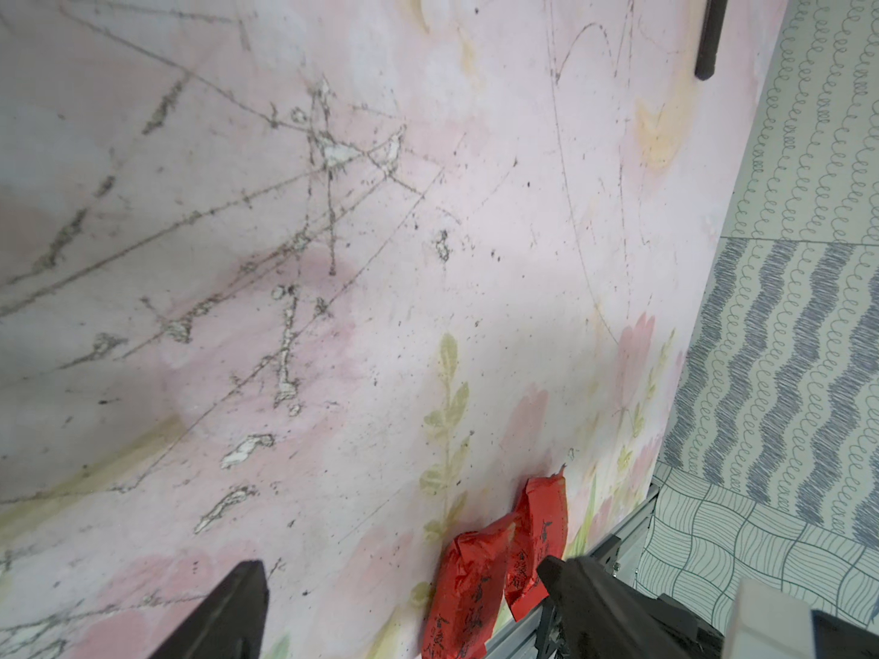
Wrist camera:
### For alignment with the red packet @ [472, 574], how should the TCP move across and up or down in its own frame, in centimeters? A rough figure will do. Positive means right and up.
[+3, -12]

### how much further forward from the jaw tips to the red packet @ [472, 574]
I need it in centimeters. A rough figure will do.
9

